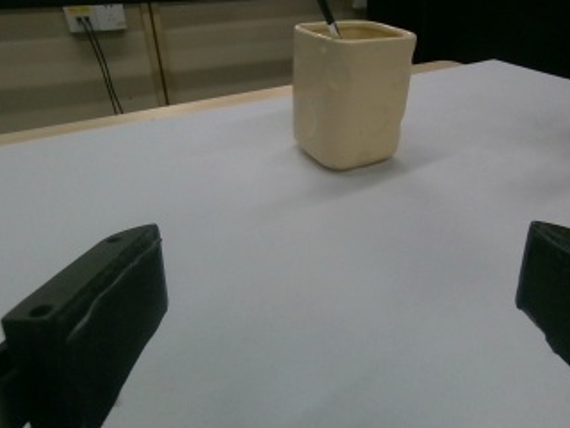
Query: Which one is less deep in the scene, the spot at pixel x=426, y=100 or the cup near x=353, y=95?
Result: cup near x=353, y=95
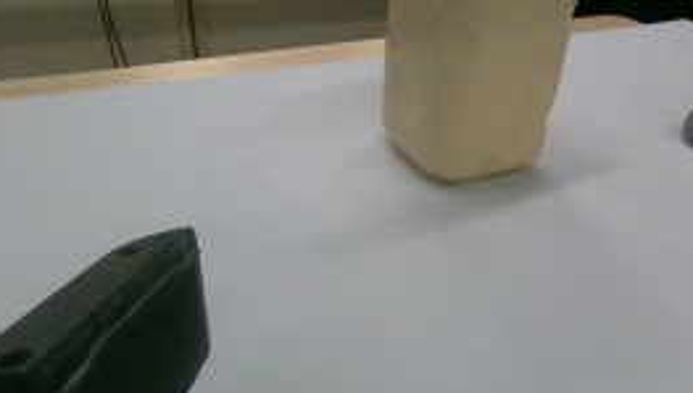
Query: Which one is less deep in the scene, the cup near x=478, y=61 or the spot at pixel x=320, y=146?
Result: cup near x=478, y=61
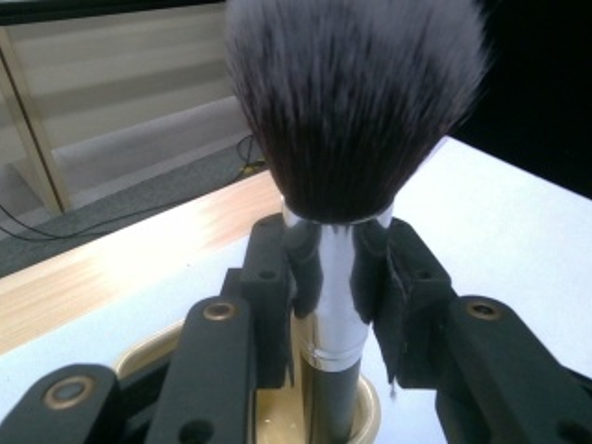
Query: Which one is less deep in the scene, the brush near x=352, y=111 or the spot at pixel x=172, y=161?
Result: brush near x=352, y=111
